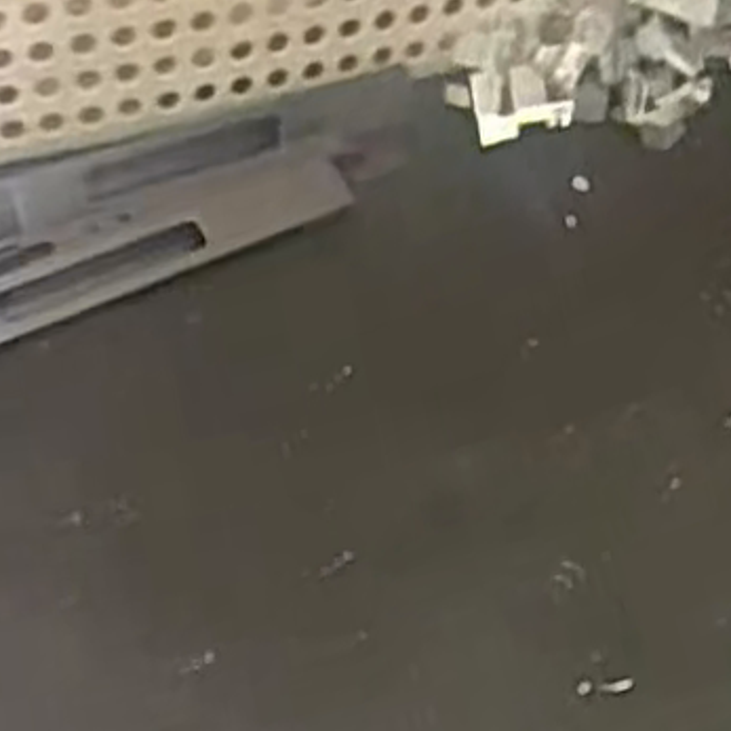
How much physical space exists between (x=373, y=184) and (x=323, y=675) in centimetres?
20.0

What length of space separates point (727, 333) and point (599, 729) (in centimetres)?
16.1

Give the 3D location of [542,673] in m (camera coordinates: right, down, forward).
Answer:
(0.051, 0.089, 0.387)

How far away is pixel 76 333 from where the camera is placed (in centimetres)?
45.1

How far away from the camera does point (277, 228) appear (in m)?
0.484

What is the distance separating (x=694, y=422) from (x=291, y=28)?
8.07 inches

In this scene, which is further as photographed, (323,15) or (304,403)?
(323,15)

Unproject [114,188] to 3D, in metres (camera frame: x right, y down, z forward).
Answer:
(-0.089, -0.063, 0.483)

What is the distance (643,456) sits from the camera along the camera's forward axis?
1.451 feet

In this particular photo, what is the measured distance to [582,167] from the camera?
0.522 metres

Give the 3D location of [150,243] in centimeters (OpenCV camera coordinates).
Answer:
(-7.4, -4.2, 46.9)

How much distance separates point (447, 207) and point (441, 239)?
0.054 feet

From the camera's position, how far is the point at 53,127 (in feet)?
1.628

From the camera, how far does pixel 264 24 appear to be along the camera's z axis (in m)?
0.495

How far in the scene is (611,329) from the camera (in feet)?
1.562

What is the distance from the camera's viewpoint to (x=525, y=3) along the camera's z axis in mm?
539

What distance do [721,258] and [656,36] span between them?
10.5 centimetres

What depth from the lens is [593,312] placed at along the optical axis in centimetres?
48.0

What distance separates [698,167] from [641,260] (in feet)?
0.189
